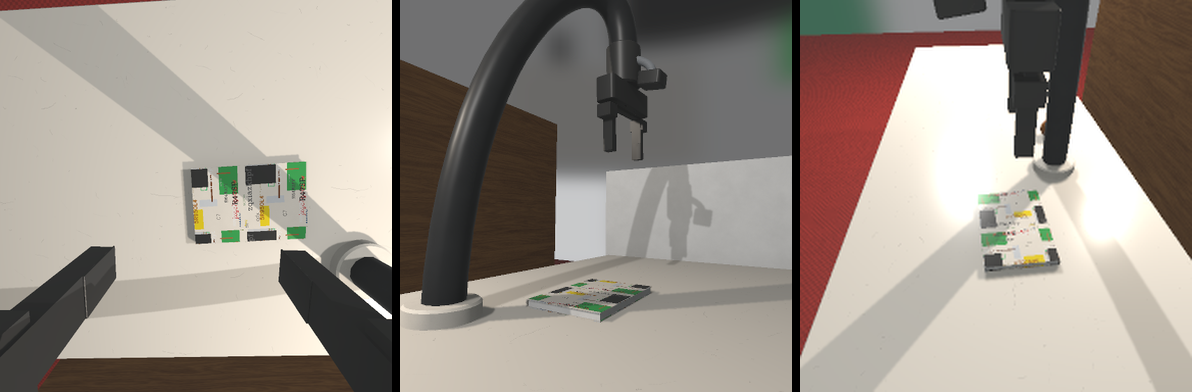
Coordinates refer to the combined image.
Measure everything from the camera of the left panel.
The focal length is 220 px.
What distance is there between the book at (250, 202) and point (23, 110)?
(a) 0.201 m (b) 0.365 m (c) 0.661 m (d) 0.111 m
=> b
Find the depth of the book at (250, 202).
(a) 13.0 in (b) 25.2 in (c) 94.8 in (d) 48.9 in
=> a
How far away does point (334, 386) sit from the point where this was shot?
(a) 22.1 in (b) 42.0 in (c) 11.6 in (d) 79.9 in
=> a
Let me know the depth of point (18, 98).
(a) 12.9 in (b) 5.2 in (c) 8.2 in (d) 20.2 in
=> a
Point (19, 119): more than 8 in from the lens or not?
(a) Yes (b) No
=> a
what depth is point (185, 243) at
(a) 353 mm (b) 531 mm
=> a
